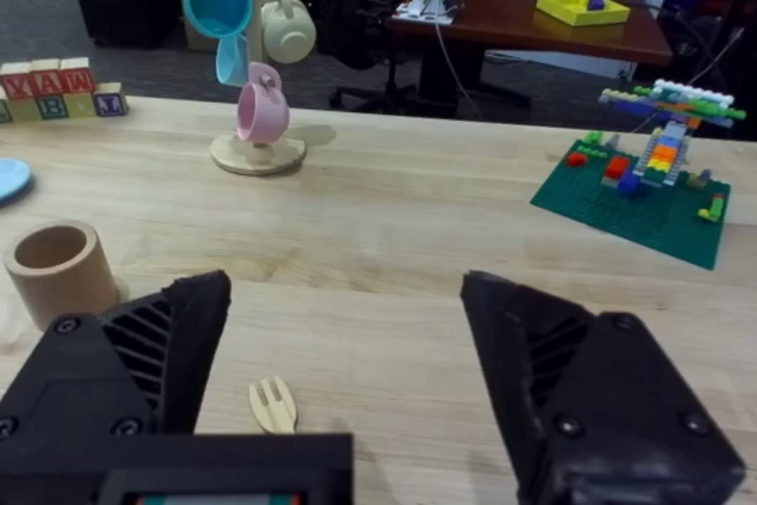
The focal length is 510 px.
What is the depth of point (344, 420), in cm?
31.6
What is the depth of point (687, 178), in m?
0.533
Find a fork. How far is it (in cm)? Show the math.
Location: (274, 407)
Edges: (254, 414), (293, 401)
Span in the image = sqrt((293 - 254)^2 + (414 - 401)^2) = 41 px
Actual span: about 2.5 cm
Distance = focal length * actual span / span in the image = 510 * 2.5 / 41 = 31.1 cm
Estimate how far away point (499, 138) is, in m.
0.602
